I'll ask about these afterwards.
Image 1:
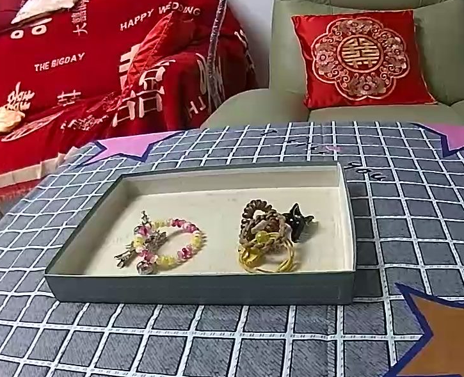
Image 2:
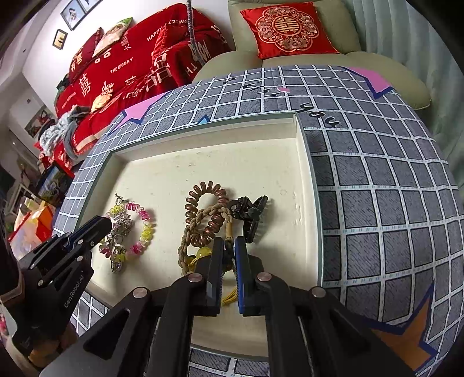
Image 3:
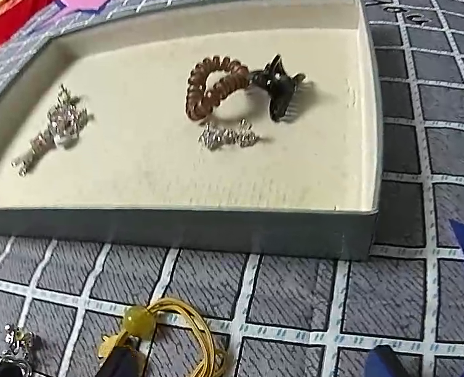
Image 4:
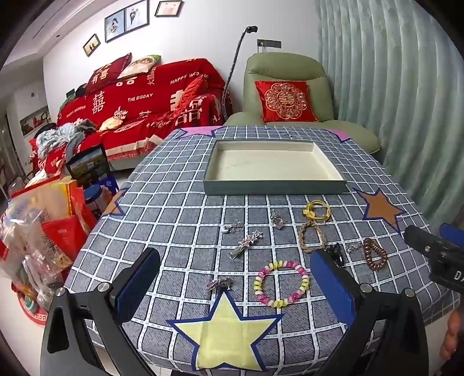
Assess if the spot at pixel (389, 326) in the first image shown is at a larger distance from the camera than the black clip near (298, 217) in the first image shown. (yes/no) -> No
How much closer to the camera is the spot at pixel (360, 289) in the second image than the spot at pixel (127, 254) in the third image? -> 86 millimeters
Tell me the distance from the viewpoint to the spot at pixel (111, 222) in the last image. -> 291 millimeters
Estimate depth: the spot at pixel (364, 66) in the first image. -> 1149 millimeters
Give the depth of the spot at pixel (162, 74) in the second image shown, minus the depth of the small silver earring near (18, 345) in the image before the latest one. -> 508 millimeters
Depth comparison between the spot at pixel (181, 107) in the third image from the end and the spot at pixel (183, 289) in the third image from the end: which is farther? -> The spot at pixel (181, 107) in the third image from the end
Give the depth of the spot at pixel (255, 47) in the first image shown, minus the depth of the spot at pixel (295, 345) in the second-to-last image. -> 1685 millimeters
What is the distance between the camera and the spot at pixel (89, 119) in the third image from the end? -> 1077 millimeters
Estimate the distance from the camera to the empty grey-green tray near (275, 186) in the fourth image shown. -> 328 millimeters
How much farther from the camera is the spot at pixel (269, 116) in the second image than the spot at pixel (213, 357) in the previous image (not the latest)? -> 39 millimeters
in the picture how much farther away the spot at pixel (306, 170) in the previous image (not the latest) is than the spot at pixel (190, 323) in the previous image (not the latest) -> 46 millimeters
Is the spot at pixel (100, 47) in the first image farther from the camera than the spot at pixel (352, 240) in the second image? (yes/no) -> Yes
